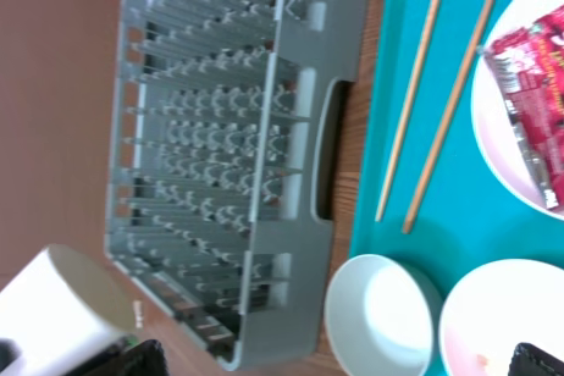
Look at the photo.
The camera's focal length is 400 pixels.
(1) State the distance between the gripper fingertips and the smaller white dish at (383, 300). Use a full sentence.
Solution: The gap between the jaw tips and the smaller white dish at (383, 300) is about 301 millimeters.
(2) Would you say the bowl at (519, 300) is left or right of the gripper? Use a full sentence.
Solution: In the photo, the bowl at (519, 300) is found to the right of the gripper.
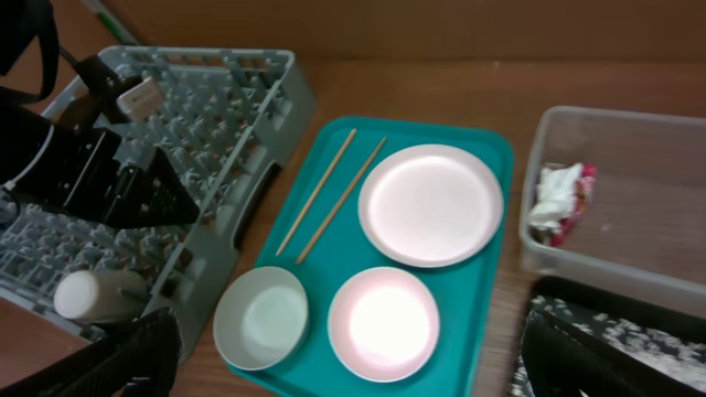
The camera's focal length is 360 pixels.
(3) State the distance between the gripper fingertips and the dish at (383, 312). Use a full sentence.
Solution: The gap between the jaw tips and the dish at (383, 312) is about 350 millimeters.
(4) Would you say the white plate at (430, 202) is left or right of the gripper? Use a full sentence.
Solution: In the photo, the white plate at (430, 202) is found to the right of the gripper.
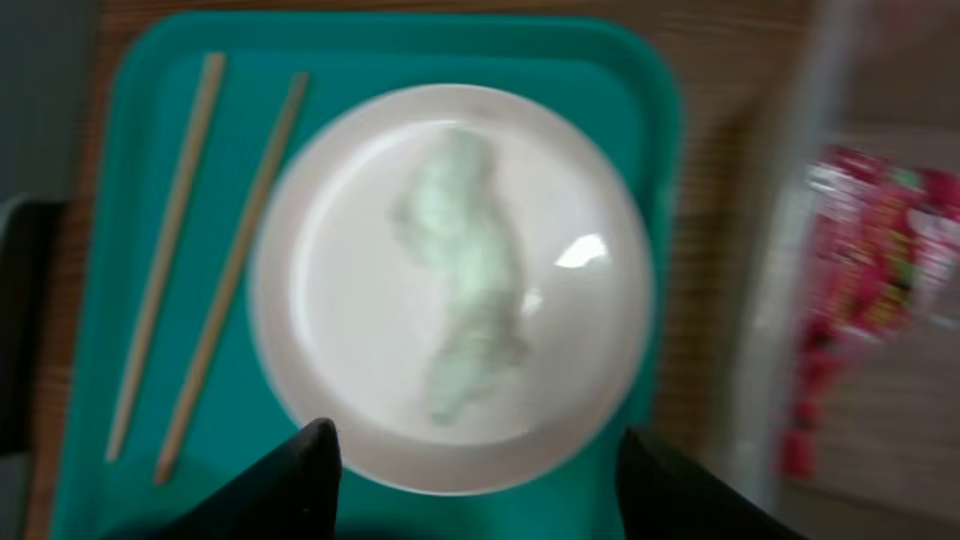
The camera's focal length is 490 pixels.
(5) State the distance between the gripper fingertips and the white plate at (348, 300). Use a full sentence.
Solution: The gap between the jaw tips and the white plate is about 164 millimeters.
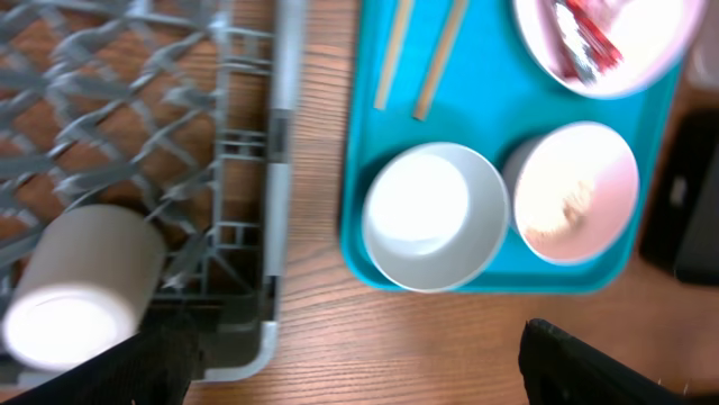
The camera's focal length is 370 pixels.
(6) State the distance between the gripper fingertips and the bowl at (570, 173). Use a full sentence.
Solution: The gap between the jaw tips and the bowl at (570, 173) is about 317 millimeters.
